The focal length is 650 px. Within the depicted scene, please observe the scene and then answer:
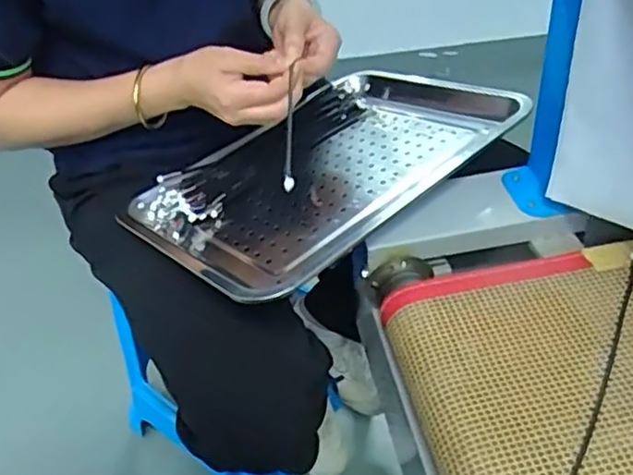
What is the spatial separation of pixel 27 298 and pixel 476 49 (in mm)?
1718

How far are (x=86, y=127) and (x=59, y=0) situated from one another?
13.4cm

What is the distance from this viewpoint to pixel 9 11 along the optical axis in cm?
66.4

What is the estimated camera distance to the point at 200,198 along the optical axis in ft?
2.282

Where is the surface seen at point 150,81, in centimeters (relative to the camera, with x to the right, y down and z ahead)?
(-17.3, -16.2, 67.6)

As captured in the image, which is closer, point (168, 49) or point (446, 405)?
point (446, 405)

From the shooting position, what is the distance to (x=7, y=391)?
2.242m

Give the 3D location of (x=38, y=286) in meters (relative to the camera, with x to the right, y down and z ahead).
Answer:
(-0.968, 0.169, 2.262)

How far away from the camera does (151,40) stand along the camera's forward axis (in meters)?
0.701

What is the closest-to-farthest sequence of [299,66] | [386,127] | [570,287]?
[570,287] → [299,66] → [386,127]

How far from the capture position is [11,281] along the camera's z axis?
7.388 ft

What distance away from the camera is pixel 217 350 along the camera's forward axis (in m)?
0.600

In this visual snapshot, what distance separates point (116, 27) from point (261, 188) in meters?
0.225

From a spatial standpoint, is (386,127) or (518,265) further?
(386,127)

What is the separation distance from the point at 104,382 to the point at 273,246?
1.847 m

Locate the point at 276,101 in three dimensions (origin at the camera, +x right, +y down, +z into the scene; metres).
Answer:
(-0.038, -0.130, 0.619)

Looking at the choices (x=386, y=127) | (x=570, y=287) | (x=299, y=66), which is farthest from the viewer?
(x=386, y=127)

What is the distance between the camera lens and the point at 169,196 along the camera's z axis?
27.73 inches

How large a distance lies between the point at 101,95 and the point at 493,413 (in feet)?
1.687

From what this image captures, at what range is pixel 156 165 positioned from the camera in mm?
751

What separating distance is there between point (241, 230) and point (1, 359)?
193.3cm

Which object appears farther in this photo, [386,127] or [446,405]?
[386,127]

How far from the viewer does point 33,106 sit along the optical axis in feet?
2.319
